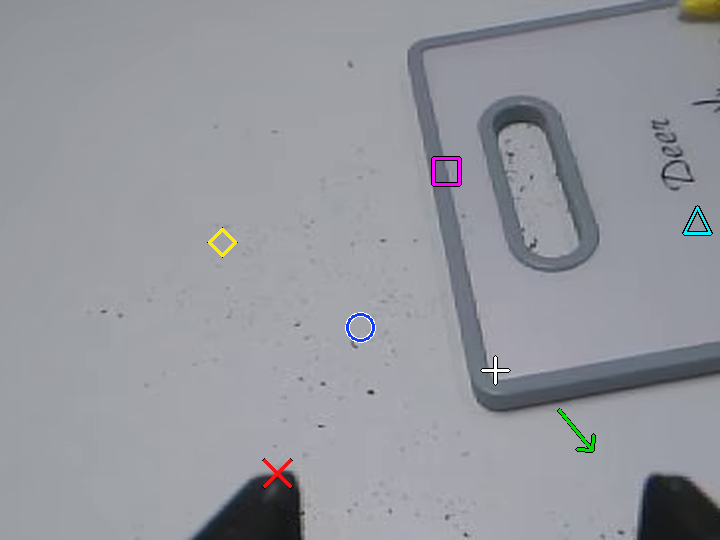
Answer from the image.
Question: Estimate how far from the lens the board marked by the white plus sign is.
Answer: Estimated at 0.369 m.

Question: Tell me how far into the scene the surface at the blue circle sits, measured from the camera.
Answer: Maybe 0.398 m.

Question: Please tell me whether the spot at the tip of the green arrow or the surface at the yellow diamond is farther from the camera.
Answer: Looks like the surface at the yellow diamond.

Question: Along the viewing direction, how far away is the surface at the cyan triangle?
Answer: Around 0.396 m.

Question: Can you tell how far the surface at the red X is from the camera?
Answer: That's 0.364 m.

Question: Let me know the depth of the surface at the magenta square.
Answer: I'd estimate 0.439 m.

